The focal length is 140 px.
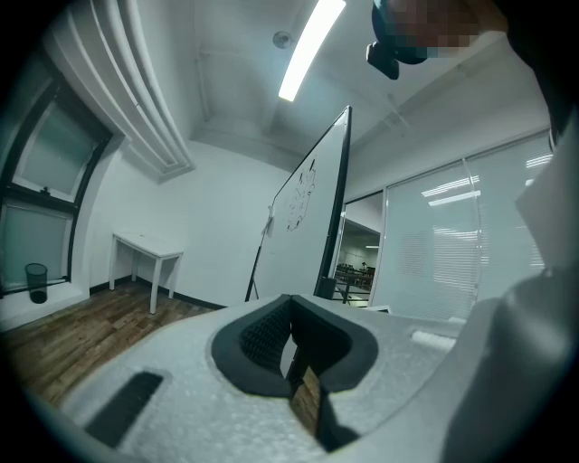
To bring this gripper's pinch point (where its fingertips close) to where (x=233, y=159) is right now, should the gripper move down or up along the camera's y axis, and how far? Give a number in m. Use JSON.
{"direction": "up", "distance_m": 1.235}

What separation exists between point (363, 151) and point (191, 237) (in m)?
3.554

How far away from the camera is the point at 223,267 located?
190.7cm

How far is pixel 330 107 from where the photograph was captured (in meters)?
1.746

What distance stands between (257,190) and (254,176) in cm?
24.6

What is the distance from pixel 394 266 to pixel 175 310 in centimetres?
286.7

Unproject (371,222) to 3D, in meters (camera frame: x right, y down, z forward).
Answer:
(1.843, -0.147, 2.817)

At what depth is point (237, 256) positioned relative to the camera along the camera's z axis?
1.982 metres

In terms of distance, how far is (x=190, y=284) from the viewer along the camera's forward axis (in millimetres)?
1721

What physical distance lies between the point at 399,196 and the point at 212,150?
2976mm

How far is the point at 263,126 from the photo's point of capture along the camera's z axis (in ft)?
7.261

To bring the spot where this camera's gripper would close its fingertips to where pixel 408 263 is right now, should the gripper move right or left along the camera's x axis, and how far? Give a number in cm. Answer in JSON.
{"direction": "right", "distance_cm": 133.1}

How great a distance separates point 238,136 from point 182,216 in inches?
69.79

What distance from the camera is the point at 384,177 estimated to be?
1865 millimetres

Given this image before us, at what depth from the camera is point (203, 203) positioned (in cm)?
187.8

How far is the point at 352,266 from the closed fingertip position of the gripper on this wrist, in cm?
289.0

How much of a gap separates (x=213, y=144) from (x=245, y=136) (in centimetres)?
61.4

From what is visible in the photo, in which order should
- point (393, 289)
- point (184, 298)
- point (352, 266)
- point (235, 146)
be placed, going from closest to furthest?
point (393, 289)
point (184, 298)
point (235, 146)
point (352, 266)

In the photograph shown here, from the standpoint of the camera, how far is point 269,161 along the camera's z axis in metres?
2.375

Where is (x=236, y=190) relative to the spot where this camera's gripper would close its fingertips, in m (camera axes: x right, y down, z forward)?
(-0.852, -0.677, 1.942)

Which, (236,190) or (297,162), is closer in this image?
(236,190)

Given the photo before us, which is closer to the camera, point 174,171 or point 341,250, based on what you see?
point 174,171

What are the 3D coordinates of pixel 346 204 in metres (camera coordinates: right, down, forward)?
(1.165, -0.502, 2.639)

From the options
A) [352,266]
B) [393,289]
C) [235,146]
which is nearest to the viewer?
[393,289]

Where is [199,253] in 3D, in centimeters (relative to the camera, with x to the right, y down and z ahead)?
(-134.2, 36.2, 180.8)

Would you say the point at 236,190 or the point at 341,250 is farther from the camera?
the point at 341,250

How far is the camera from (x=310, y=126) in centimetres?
223.8
